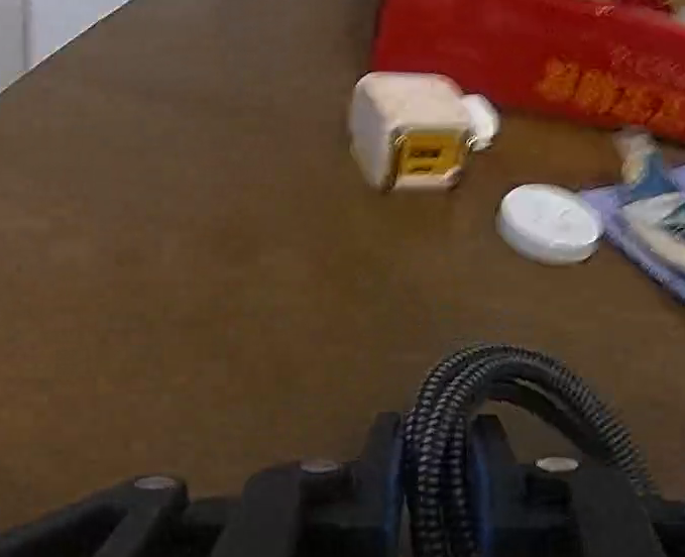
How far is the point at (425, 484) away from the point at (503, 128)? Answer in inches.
Best guess: 10.6 in.

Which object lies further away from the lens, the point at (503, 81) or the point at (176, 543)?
Farther: the point at (503, 81)

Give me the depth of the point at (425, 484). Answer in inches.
The point at (425, 484) sits about 4.8 in away.

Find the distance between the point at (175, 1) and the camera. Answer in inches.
The depth is 17.2 in.

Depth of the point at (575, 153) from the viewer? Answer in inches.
It's 13.7 in away.

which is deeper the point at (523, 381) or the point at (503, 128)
The point at (503, 128) sits farther back.

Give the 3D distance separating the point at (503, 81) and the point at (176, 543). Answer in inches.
~12.6 in

